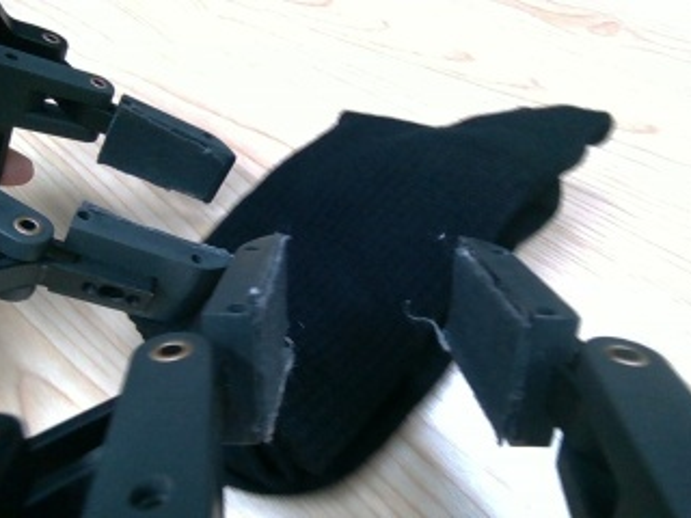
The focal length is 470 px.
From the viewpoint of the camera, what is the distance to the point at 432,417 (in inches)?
5.02

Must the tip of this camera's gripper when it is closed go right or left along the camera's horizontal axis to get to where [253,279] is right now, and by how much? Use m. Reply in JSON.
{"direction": "left", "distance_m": 0.021}

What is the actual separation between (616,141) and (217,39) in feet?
0.652

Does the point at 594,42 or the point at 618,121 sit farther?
the point at 594,42

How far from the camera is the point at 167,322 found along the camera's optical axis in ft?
0.397

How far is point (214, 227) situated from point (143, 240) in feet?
0.169

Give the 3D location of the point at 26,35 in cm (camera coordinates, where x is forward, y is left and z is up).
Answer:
(13.8, 9.7, 6.8)

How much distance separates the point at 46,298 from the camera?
0.162 meters

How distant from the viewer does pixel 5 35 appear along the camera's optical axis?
0.443 ft

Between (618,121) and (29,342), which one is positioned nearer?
(29,342)

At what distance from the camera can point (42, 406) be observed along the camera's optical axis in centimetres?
14.0

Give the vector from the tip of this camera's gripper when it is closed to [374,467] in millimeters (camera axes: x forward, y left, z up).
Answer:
(8, -2, -47)

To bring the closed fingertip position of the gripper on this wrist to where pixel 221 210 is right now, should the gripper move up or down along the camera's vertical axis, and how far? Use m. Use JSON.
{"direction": "up", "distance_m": 0.025}

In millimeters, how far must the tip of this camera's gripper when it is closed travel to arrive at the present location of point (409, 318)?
15

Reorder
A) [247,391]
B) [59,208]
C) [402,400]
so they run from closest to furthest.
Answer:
[247,391]
[402,400]
[59,208]

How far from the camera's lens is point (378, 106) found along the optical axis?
0.208m

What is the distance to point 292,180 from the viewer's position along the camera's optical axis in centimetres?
15.9

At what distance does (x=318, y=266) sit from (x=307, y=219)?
0.062ft

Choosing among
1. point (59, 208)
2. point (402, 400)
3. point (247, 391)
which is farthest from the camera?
point (59, 208)

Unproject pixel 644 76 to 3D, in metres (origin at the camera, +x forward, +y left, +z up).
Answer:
(0.208, -0.131, 0.080)

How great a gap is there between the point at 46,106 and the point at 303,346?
0.354 ft

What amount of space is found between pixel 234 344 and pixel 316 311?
0.175 feet

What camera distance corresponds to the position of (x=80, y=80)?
13.7cm

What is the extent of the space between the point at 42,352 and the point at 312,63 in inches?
6.73

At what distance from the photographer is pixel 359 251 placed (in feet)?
0.436

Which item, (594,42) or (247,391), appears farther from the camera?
(594,42)

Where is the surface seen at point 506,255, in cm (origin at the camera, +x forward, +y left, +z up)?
(9.1, -3.1, 0.1)
